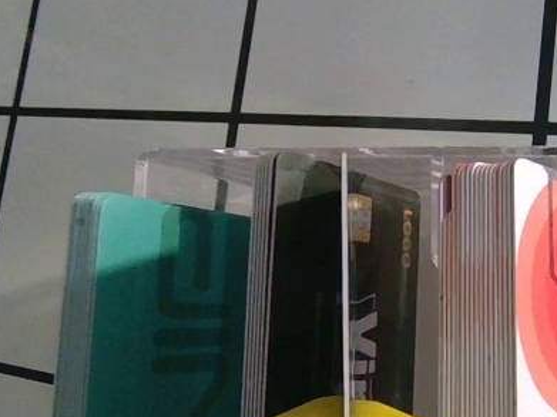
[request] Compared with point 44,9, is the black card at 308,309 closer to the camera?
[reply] Yep
